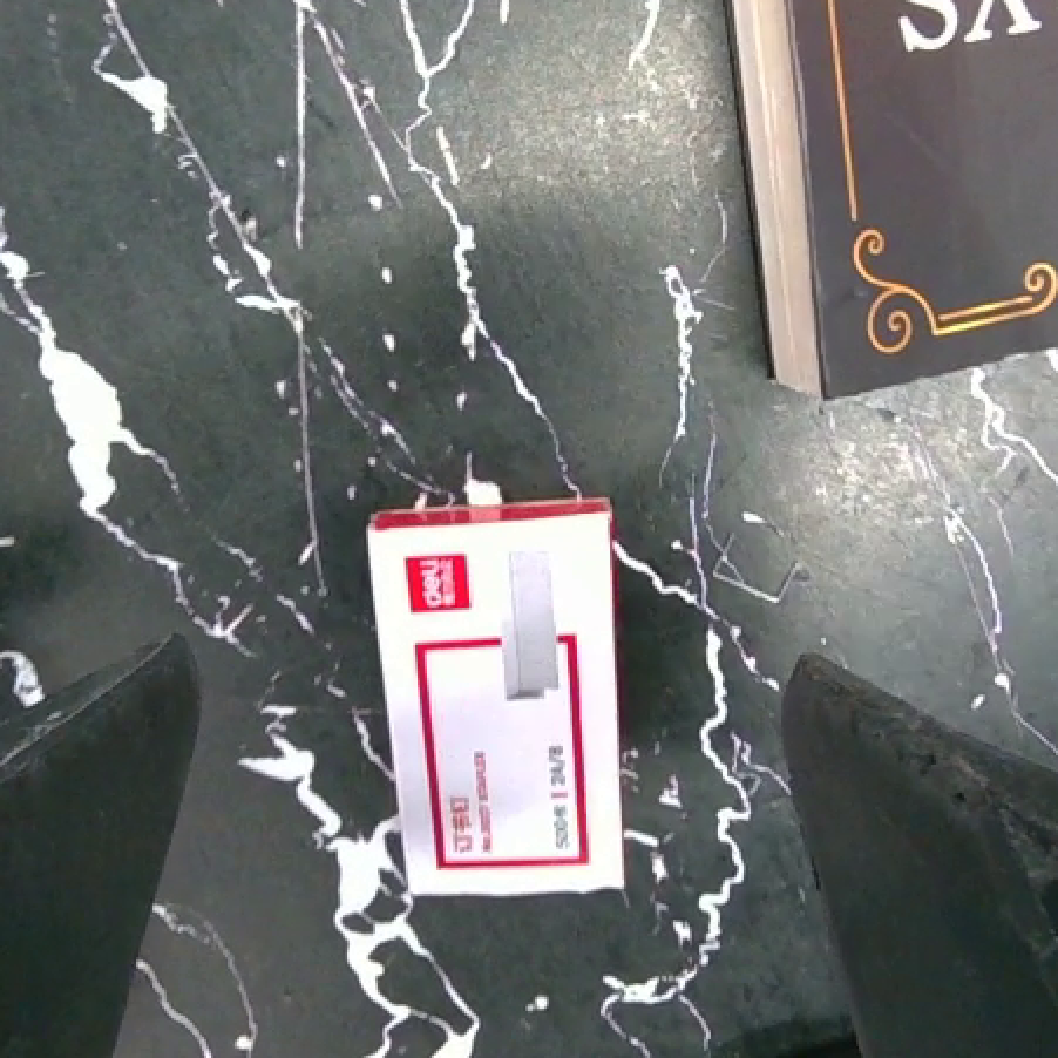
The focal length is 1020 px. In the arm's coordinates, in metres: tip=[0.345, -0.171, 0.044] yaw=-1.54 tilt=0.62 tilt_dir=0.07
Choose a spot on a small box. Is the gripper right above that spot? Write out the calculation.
Small box: at (491, 573)
Going straight down, the gripper lands at: (486, 623)
Offset right in the image ~ 0.001 m
Offset up in the image ~ 0.009 m
Image right, in the arm's axes = (cos(yaw), sin(yaw)) = (cos(-1.54), sin(-1.54)) = (0.031, -1.000)
Image up, in the arm's axes = (-sin(yaw), cos(yaw)) = (1.000, 0.031)
Move = offset right * image right + offset up * image up = 0.001 * (0.031, -1.000) + 0.009 * (1.000, 0.031) = (0.009, -0.001) m
New position = tip + move = (0.345, -0.171) + (0.009, -0.001) = (0.354, -0.172) m
Distance to move = sqrt(0.009**2 + (-0.001)**2) = 0.009 m
Lined up (within 0.02 m)? 0.009 < 0.02, so yes
